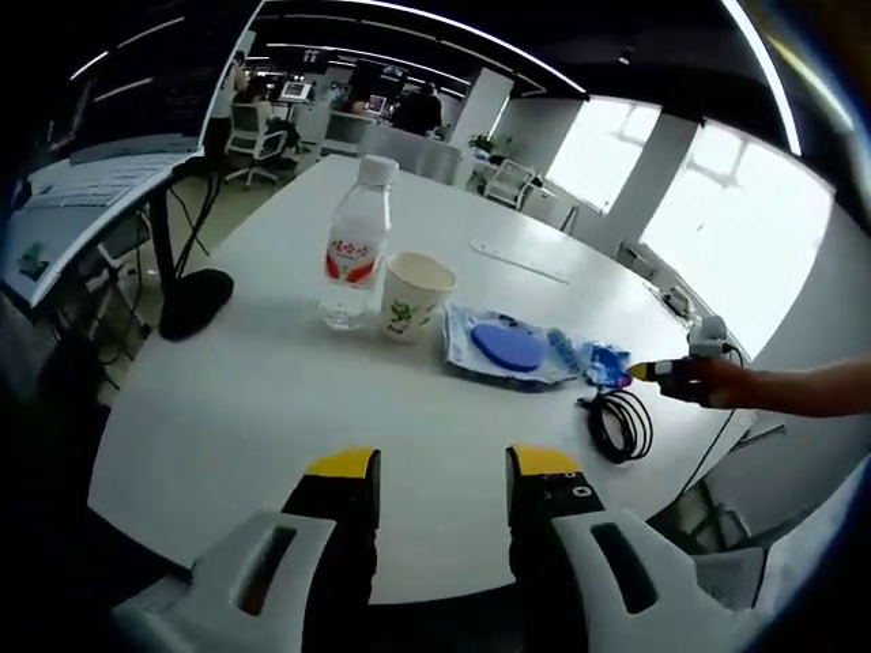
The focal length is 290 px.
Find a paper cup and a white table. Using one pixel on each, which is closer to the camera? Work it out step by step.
Paper cup: at (417, 295), depth ≈ 26.8 cm
White table: at (247, 395), depth ≈ 19.4 cm
Compare the depths: 19.4 < 26.8
Closer to the camera: white table
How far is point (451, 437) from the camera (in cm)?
24.8
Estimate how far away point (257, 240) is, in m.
0.352
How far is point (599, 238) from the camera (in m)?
1.603
